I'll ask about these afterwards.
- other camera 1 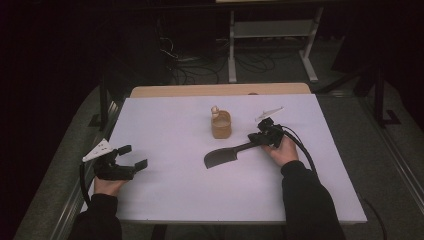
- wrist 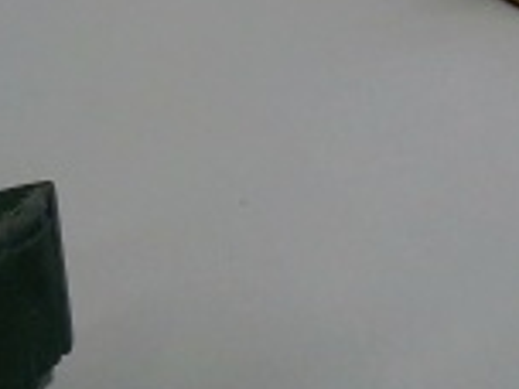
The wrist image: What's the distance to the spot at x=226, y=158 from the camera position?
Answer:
0.23 meters
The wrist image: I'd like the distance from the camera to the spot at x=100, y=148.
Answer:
0.23 meters
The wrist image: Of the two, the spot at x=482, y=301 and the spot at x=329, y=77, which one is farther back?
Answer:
The spot at x=329, y=77
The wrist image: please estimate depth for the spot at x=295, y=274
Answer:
0.20 meters
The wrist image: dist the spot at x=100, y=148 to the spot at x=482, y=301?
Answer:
0.12 meters
